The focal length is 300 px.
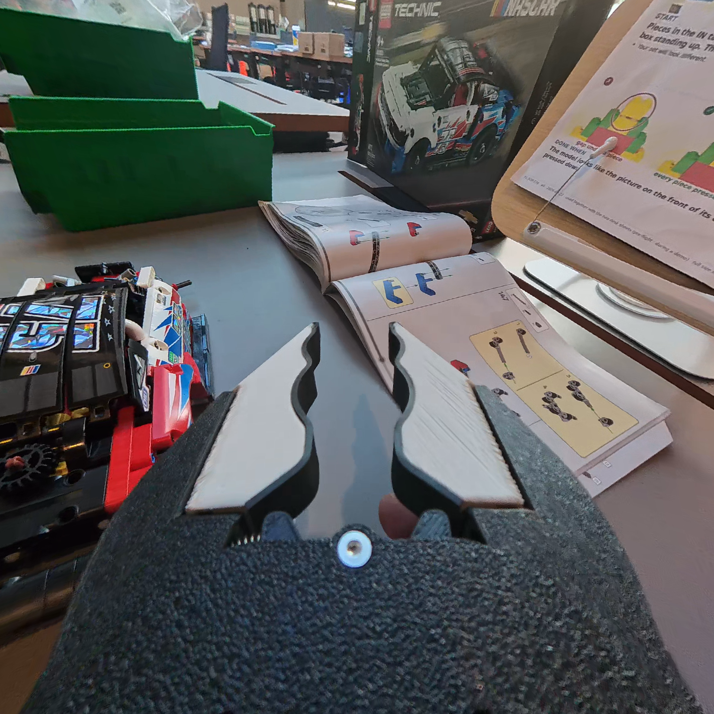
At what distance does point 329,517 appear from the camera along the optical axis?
0.558ft

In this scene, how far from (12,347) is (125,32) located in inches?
26.70

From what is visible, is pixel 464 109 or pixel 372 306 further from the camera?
pixel 464 109

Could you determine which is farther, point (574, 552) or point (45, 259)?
point (45, 259)

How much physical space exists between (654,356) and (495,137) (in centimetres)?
32.0

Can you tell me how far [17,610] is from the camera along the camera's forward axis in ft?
0.331

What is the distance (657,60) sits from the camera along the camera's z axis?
257 mm

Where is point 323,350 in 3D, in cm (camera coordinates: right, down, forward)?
(-2.9, -0.5, 26.2)

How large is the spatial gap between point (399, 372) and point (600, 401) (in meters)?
0.233

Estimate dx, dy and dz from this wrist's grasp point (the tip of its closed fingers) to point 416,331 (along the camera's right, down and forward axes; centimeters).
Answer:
(5.4, -0.9, 11.5)

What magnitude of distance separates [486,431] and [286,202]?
494 millimetres

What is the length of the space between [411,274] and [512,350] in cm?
12.0

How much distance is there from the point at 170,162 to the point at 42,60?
388 millimetres

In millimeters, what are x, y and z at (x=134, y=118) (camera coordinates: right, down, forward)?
(-348, -374, 468)

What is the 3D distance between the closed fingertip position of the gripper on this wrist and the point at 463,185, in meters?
0.418

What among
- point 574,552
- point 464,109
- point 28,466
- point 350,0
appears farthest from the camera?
point 350,0

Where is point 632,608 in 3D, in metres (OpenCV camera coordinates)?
(0.044, 0.040, 0.048)

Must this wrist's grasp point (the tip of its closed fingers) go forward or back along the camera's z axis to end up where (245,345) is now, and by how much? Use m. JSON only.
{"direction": "forward", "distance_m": 0.107}

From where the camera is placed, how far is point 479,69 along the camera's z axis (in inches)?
15.17

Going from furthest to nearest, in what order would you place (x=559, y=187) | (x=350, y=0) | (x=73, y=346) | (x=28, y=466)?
(x=350, y=0) → (x=559, y=187) → (x=73, y=346) → (x=28, y=466)

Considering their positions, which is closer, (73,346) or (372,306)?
(73,346)

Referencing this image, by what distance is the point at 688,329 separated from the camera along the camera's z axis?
12.78 inches

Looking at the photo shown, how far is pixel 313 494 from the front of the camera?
0.247 feet

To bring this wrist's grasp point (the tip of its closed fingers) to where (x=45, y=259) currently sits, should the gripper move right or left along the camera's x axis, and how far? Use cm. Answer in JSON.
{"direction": "left", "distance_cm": 33.5}

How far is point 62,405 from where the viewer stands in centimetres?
13.7

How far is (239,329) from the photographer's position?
0.893ft

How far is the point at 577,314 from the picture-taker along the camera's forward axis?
33.8 cm
